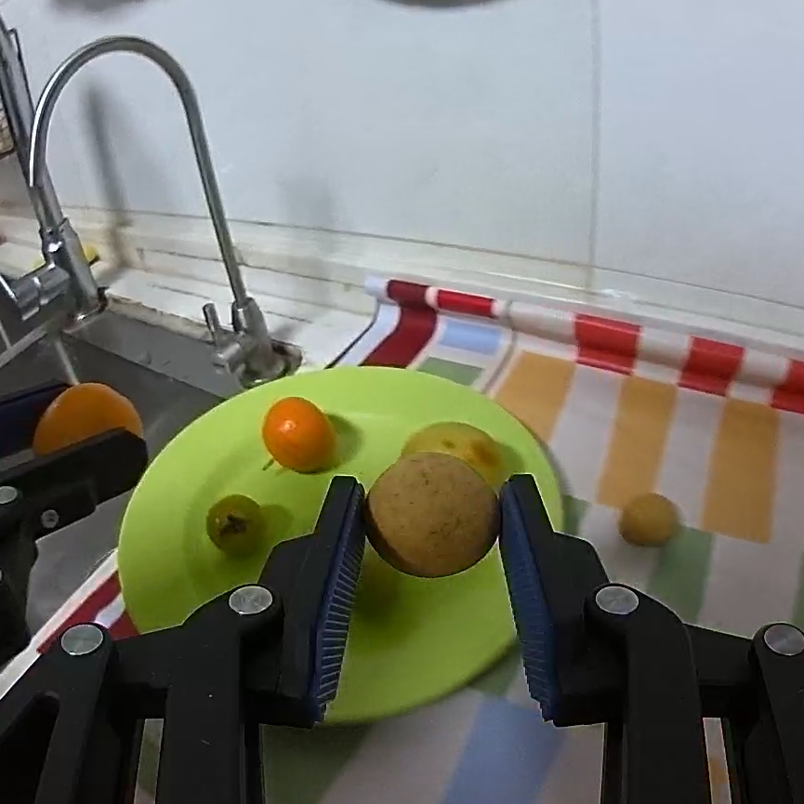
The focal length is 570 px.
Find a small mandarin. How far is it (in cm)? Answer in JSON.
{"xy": [298, 431], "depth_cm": 28.8}
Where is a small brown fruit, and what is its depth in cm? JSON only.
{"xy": [650, 519], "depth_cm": 24.3}
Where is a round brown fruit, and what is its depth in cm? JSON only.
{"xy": [432, 515], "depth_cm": 10.6}
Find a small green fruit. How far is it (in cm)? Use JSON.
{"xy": [233, 522], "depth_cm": 24.5}
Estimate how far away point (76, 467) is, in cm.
12.5
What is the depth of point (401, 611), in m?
0.23
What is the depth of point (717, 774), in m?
0.15
